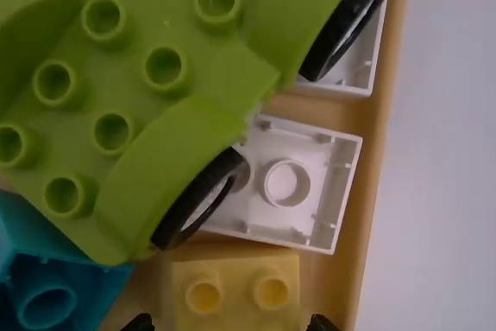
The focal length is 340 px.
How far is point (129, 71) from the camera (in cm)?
6.8
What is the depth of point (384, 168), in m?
0.10
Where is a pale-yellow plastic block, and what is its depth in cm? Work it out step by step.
Pixel: (235, 291)
Opposite edges: (176, 324), (298, 318)
Apparent size = sqrt((298 - 176)^2 + (324 - 318)^2) = 122 px
Actual size: about 3.1 cm
Distance = focal length * actual size / apparent size = 340 * 3.1 / 122 = 8.6 cm
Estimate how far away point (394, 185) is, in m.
0.10
